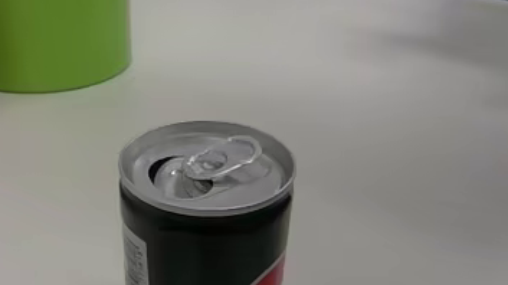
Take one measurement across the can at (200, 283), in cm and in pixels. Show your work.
True size ≈ 4.8 cm
Edge pixels: (125, 283), (281, 283)
Apparent size = 281 − 125 = 156 px
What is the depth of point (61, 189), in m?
0.336
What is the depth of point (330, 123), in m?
0.428
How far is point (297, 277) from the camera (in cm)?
27.9
